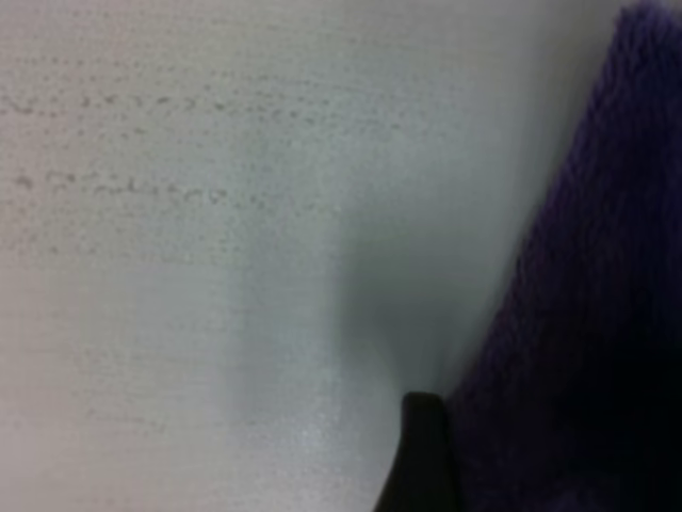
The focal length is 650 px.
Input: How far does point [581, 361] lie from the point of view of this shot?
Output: 12 centimeters
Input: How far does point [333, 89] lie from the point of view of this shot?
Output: 12 centimeters
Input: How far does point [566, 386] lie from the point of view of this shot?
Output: 12 centimeters
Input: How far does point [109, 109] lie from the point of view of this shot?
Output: 12 centimeters
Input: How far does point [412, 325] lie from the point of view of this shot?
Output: 13 centimeters
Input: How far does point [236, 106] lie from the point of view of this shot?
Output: 12 centimeters
